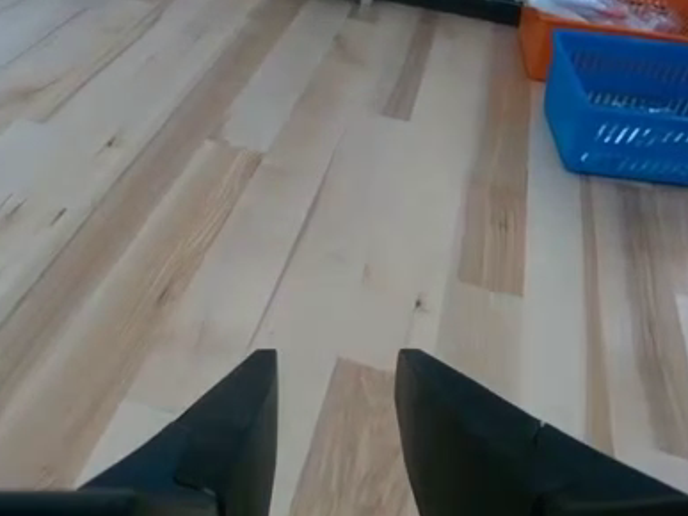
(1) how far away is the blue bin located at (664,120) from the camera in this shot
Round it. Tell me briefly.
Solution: About 37 centimetres from the camera.
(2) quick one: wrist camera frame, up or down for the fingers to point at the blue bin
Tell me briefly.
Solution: Up.
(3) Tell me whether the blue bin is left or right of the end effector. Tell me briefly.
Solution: Right, judging by the image.
